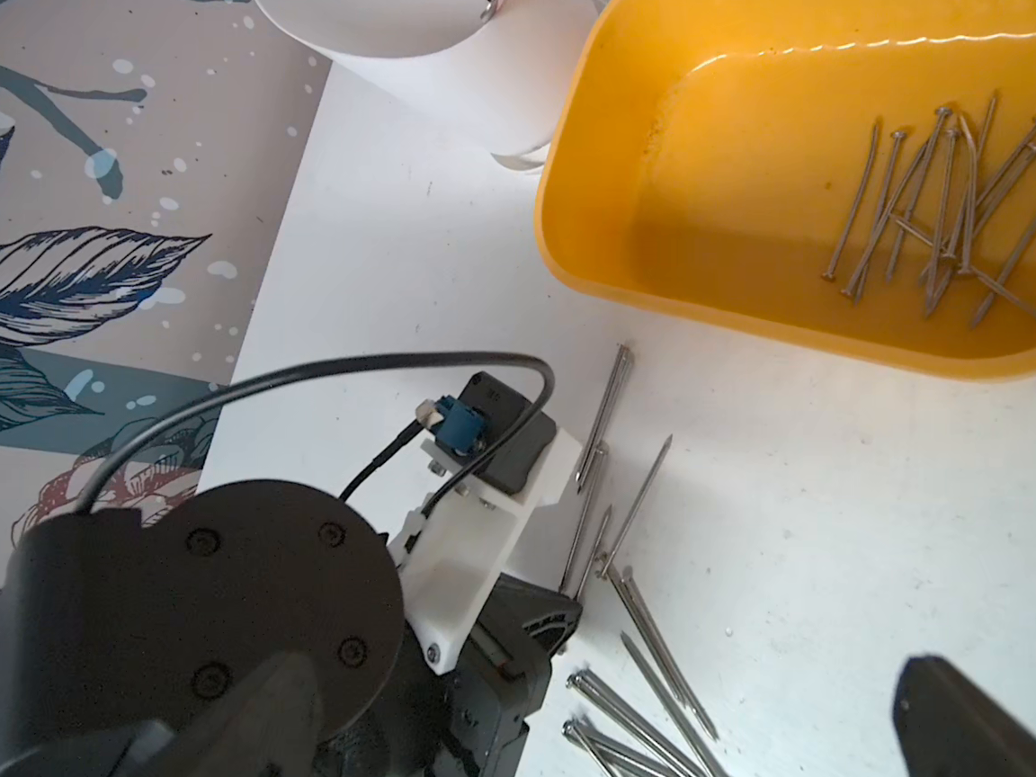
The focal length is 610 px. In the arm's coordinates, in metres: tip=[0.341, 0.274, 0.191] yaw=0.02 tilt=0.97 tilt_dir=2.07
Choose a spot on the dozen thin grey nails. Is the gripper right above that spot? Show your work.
Dozen thin grey nails: pixel (945, 200)
Where the gripper would land: (864, 624)
Offset right in the image ≈ 0.055 m
Offset up in the image ≈ 0.154 m
Image right, in the arm's axes = (cos(yaw), sin(yaw)) = (cos(0.02), sin(0.02)) = (1.000, 0.020)
Image up, in the arm's axes = (-sin(yaw), cos(yaw)) = (-0.020, 1.000)
Move = offset right · image right + offset up · image up = 0.055 · (1.000, 0.020) + 0.154 · (-0.020, 1.000) = (0.052, 0.155) m
Goal = tip + move = (0.341, 0.274) + (0.052, 0.155) = (0.393, 0.429) m
Length of the move = √(0.052² + 0.155²) = 0.163 m
Lined up (within 0.02 m)? 0.163 ≥ 0.02, so no
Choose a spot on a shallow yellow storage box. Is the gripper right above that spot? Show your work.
Shallow yellow storage box: pixel (671, 42)
Where the gripper would land: (864, 624)
Offset right in the image ≈ -0.054 m
Offset up in the image ≈ 0.267 m
Image right, in the arm's axes = (cos(yaw), sin(yaw)) = (cos(0.02), sin(0.02)) = (1.000, 0.020)
Image up, in the arm's axes = (-sin(yaw), cos(yaw)) = (-0.020, 1.000)
Move = offset right · image right + offset up · image up = -0.054 · (1.000, 0.020) + 0.267 · (-0.020, 1.000) = (-0.059, 0.266) m
Goal = tip + move = (0.341, 0.274) + (-0.059, 0.266) = (0.282, 0.540) m
Length of the move = √((-0.059)² + 0.266²) = 0.272 m
Lined up (within 0.02 m)? 0.272 ≥ 0.02, so no
